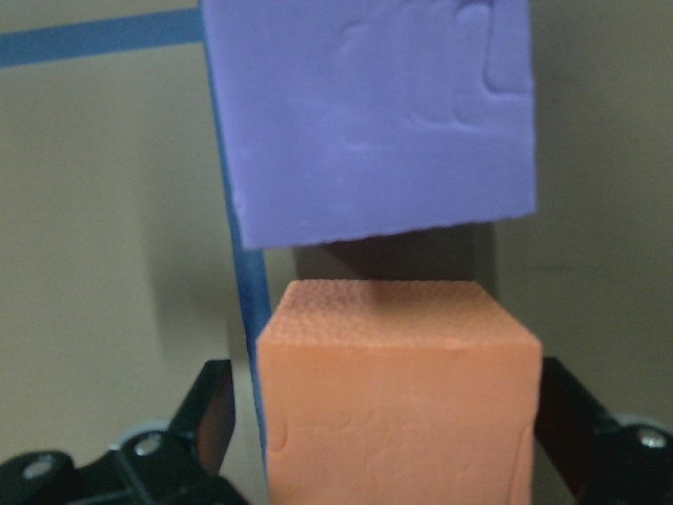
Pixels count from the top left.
Which one's further back, the point at 646,108 or the orange block located at 401,399?
point at 646,108
Measure how far the point at 74,114 and the orange block located at 401,399 are from each other. [centimetres] Just the number.
13.4
Figure out whether the purple block located at 379,117 or the point at 363,300 is nearer the camera.
purple block located at 379,117
Which of the point at 484,104 and the point at 74,114 is the camera farther from?
point at 74,114
